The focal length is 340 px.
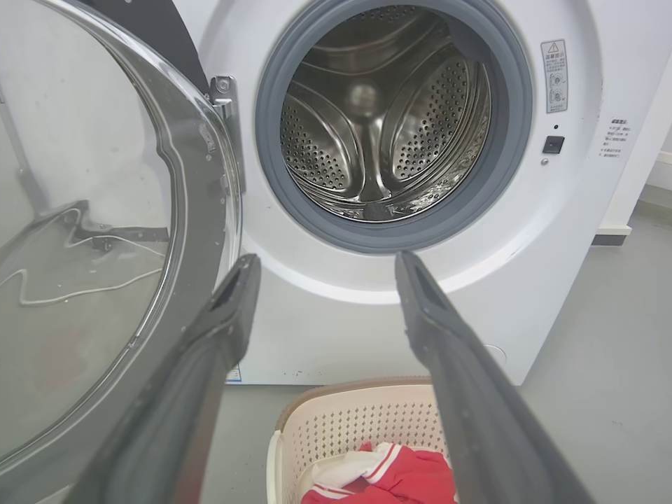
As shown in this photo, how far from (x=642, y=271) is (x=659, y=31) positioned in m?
0.984

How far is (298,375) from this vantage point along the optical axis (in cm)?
63.0

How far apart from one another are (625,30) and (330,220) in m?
0.407

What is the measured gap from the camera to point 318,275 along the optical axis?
53.1cm

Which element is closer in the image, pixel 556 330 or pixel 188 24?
pixel 188 24

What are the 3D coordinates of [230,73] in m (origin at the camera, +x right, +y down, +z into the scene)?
(-0.122, -0.206, 0.389)

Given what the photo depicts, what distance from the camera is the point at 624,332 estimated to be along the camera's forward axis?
0.830 meters

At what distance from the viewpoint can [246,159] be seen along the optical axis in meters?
0.438

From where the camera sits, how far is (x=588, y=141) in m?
0.416

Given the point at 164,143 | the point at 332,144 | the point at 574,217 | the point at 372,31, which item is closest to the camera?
the point at 164,143

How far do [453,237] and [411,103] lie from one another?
0.395 m

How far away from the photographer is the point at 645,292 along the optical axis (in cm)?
96.5

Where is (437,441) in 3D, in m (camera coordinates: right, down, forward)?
(0.162, 0.303, 0.552)

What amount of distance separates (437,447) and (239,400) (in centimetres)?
35.9

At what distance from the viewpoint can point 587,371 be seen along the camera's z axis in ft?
2.394

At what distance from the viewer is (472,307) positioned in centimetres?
54.6

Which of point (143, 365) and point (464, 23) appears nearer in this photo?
point (143, 365)

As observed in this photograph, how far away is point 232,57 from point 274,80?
53 millimetres

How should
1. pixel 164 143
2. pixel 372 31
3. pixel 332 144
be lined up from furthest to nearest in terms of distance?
1. pixel 332 144
2. pixel 372 31
3. pixel 164 143

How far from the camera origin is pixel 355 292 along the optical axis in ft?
1.780

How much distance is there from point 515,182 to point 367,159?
0.418 metres

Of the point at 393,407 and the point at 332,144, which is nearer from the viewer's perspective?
the point at 393,407

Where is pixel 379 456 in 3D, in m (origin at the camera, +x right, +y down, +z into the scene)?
(0.063, 0.297, 0.504)
